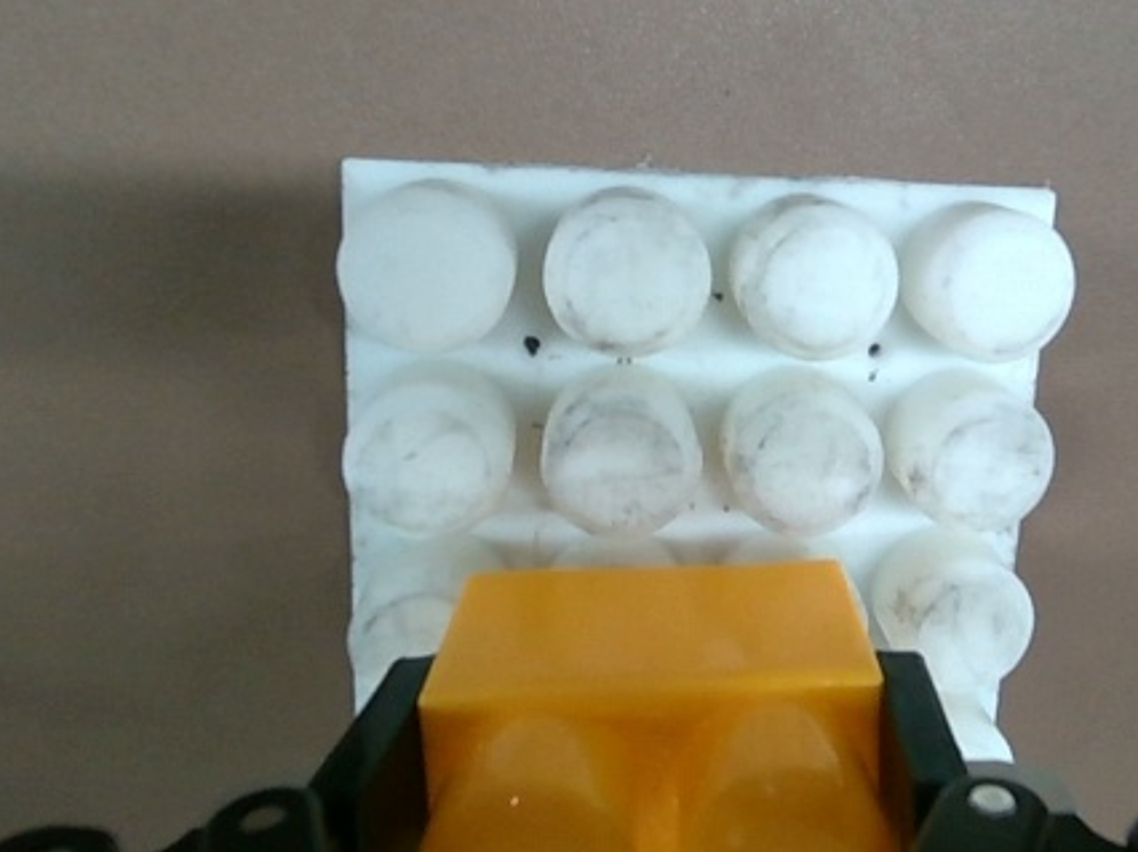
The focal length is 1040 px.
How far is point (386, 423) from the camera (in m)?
0.167
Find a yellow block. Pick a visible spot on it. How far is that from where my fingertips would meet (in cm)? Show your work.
Where the fingertips would meet: pixel (662, 699), depth ≈ 16.4 cm
Yellow block: pixel (658, 698), depth ≈ 13.3 cm
Ahead = object depth − fingertip depth = 13.3 − 16.4 = -3.1 cm
Right of the fingertips ≈ 0.1 cm
Down from the fingertips ≈ -1.2 cm
Distance = √(ahead² + right² + down²) = √((-3.1)² + 0.1² + (-1.2)²) = 3.3 cm
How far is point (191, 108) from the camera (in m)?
0.173
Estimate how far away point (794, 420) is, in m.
0.177
